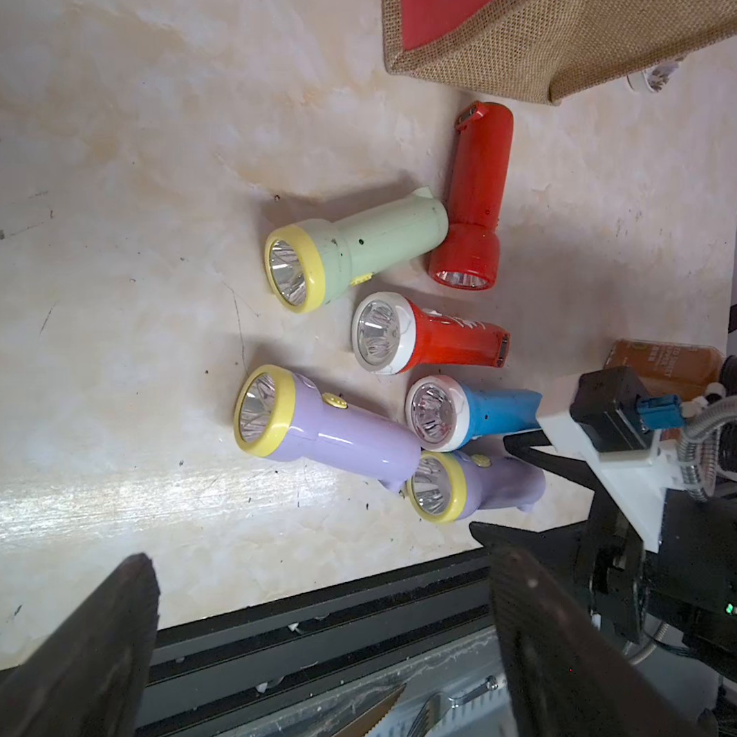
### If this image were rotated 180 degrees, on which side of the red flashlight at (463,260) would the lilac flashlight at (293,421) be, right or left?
Right.

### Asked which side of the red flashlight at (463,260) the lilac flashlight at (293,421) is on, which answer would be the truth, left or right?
Left.

